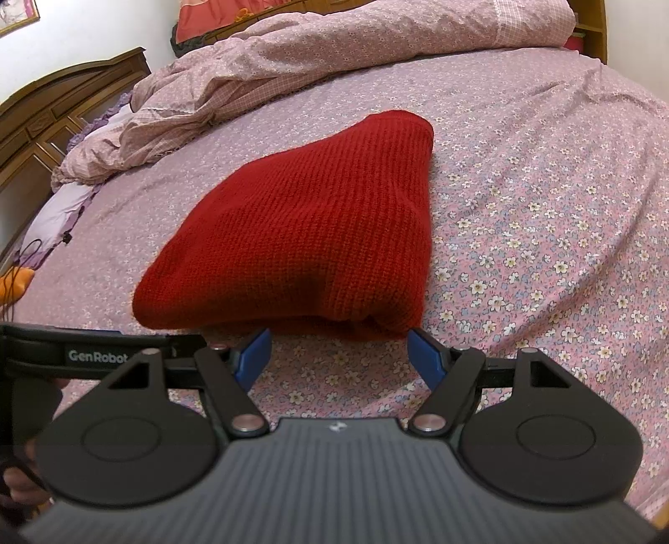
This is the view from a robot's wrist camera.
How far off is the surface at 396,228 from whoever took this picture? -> 17.9cm
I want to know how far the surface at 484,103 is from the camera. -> 38.4cm
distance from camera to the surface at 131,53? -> 143.2cm
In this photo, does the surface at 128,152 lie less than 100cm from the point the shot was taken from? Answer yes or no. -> yes
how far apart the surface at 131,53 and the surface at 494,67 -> 222.7cm
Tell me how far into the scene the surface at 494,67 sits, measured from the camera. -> 49.2cm
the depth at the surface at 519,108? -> 33.9cm
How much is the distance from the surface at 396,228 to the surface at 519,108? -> 32.7cm
